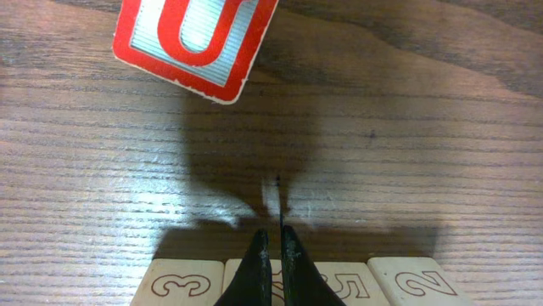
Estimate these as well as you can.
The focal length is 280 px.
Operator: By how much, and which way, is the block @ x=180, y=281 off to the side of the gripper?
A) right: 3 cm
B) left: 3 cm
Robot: B)
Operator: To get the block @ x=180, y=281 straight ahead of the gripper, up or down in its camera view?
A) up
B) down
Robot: B)
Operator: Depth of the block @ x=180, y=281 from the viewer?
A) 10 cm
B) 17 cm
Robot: A)
